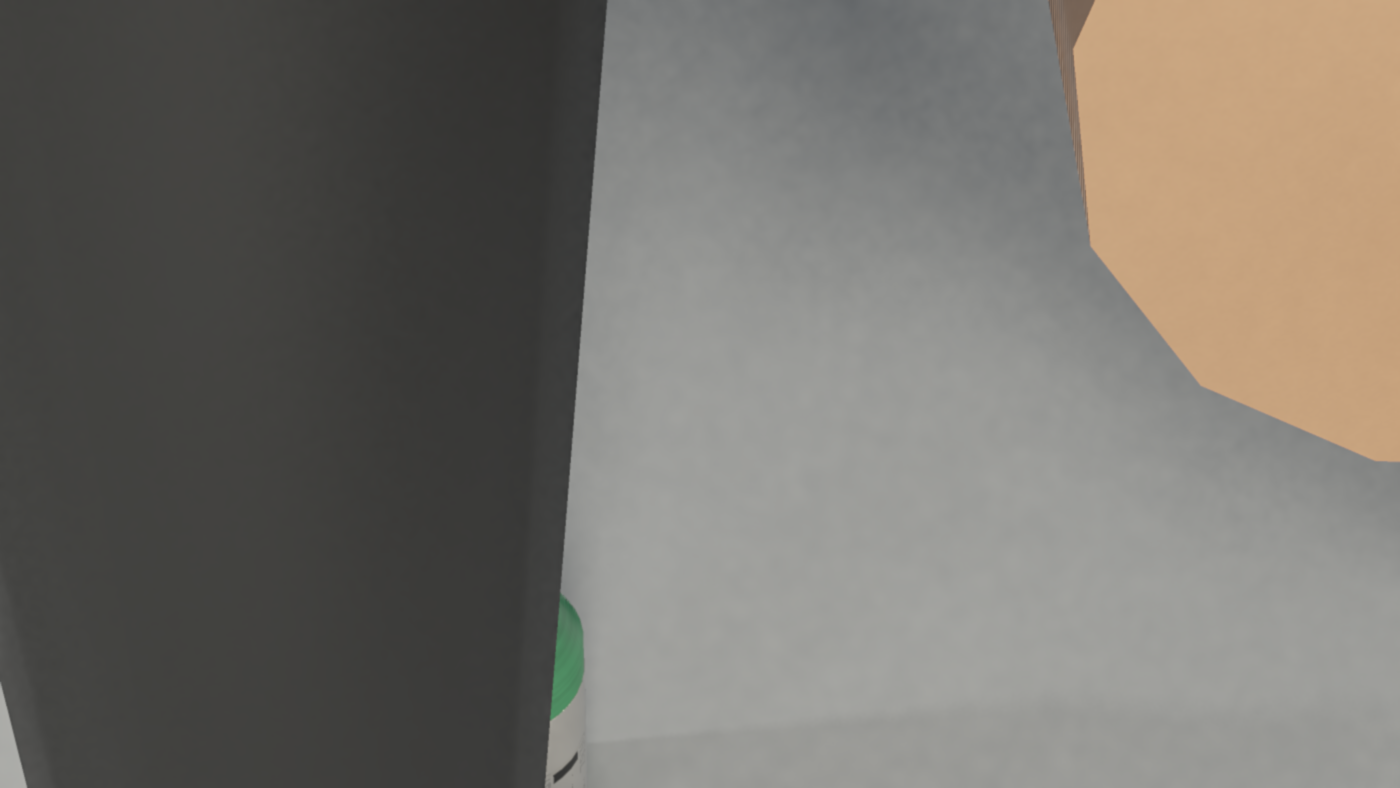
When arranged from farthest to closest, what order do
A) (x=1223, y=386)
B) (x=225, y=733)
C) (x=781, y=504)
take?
(x=781, y=504) > (x=225, y=733) > (x=1223, y=386)

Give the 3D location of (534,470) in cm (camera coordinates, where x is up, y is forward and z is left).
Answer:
(-1.0, 23.5, 2.1)

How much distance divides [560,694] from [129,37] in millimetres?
393

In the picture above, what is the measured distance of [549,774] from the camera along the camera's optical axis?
1.839 ft

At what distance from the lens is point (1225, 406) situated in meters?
0.762

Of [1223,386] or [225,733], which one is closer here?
[1223,386]

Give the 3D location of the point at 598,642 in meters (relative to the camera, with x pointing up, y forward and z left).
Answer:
(-0.089, 0.664, 0.036)

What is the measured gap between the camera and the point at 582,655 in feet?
1.802

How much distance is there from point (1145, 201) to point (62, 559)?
0.427 ft

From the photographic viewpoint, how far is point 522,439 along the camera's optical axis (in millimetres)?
227

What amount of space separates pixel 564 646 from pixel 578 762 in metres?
0.054

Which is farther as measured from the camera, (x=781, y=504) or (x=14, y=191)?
(x=781, y=504)

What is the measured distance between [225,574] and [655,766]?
1.398 feet

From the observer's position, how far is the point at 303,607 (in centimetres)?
22.1

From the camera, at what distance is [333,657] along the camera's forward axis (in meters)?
0.230

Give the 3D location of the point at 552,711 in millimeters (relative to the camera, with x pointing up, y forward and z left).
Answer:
(-92, 542, 43)

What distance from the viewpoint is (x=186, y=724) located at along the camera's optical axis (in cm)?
23.6

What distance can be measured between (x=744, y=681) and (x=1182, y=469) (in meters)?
0.205

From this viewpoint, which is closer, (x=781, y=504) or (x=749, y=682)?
(x=749, y=682)

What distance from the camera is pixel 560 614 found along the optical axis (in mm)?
539

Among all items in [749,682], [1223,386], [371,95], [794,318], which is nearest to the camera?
[371,95]

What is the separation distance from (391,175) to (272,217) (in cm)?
1.2

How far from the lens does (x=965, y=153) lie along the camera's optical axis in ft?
2.902
